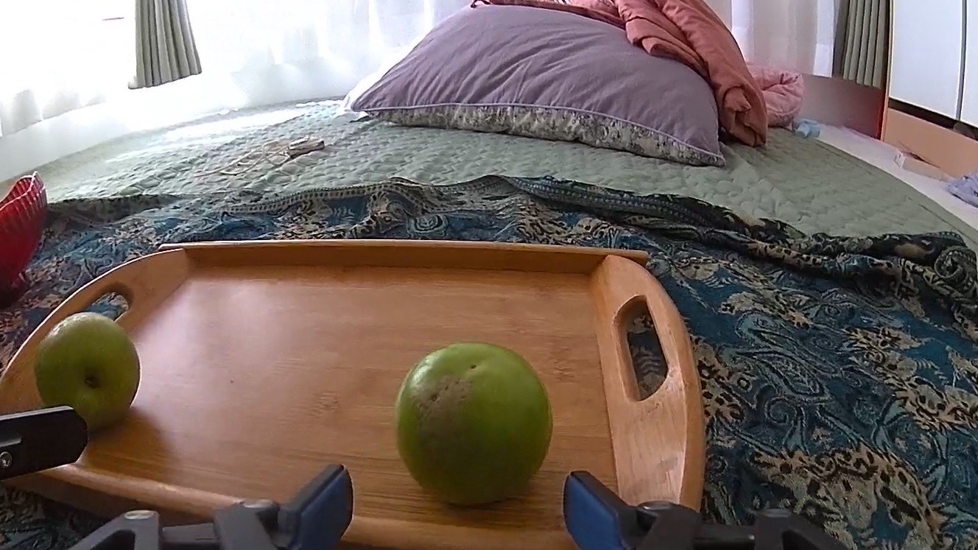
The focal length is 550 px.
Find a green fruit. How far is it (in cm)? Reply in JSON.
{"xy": [472, 408], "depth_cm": 17.7}
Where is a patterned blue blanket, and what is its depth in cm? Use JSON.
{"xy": [881, 395], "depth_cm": 24.8}
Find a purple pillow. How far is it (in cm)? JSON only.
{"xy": [509, 69], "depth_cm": 85.3}
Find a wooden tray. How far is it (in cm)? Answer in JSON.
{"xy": [275, 351], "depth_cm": 29.5}
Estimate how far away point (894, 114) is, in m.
1.088
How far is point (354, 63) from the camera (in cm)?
152.7
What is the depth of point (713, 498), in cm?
19.7
